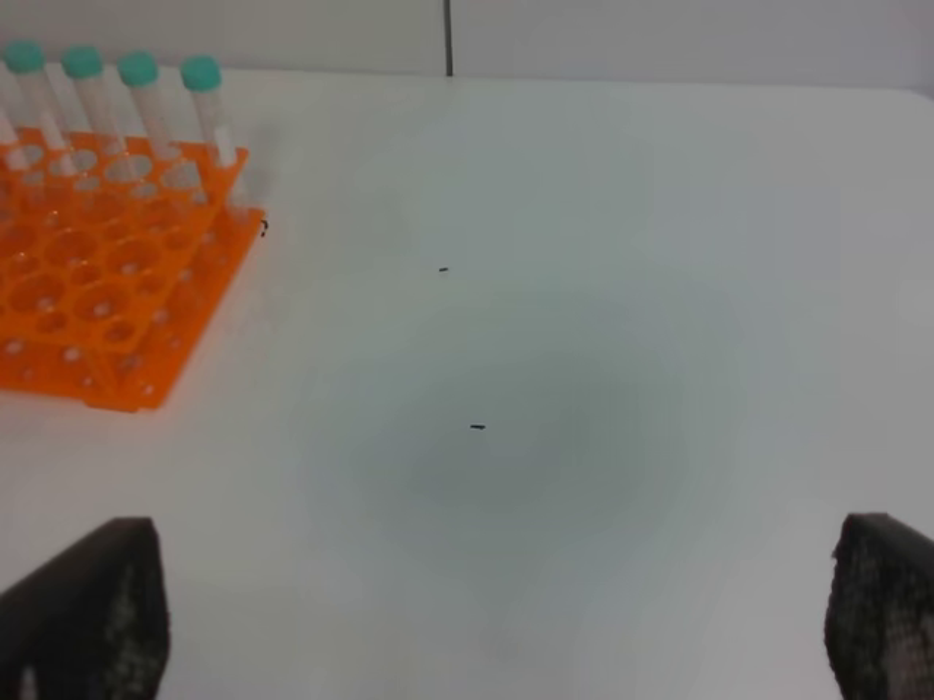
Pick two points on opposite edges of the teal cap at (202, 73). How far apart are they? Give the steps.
Physical size ≈ 2.0 cm
Edges: (181, 73), (219, 73)
Size in the image = 219 - 181 = 38 px
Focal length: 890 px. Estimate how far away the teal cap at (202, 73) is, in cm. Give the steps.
Distance from the camera = focal length × physical size / size in the image = 890 × 2.0 / 38 = 46.8 cm
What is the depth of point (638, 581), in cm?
41.3
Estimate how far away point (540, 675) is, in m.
0.384
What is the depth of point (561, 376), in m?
0.494
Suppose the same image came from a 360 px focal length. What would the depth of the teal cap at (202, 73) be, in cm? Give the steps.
Distance from the camera = focal length × physical size / size in the image = 360 × 2.0 / 38 = 18.9 cm
